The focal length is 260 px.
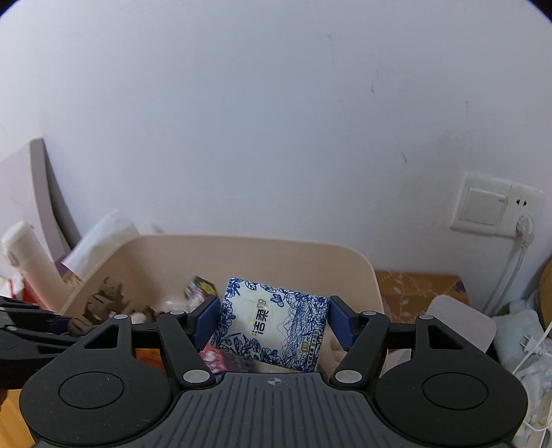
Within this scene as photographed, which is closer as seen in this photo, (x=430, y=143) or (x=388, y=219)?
(x=430, y=143)

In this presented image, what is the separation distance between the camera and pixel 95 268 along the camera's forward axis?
0.211m

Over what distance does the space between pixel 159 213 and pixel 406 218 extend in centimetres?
33.8

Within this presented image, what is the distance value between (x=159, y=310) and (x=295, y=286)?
0.172 metres

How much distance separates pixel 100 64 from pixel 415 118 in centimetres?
40.4

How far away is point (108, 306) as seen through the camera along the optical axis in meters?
0.221

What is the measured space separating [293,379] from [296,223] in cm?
26.5

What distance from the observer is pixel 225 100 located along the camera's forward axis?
0.245 meters

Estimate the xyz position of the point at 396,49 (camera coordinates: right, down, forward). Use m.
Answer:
(0.111, -0.182, 0.174)

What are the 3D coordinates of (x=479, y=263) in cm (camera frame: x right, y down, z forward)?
(27.7, 3.1, 27.5)

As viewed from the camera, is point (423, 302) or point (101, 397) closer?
point (101, 397)

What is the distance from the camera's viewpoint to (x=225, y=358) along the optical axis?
0.438ft

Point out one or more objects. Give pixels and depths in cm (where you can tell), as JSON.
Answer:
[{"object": "plugged cable", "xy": [524, 227]}, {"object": "bin", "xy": [241, 246], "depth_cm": 23.4}, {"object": "blue-and-white floral tissue pack", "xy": [272, 327], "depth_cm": 11.4}, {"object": "clip", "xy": [103, 299], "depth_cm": 21.5}]

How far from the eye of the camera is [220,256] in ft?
0.811

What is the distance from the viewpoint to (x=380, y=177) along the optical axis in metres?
0.255

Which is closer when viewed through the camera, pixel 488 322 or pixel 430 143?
pixel 488 322

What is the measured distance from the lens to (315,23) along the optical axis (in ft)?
0.580

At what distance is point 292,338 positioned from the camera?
113mm
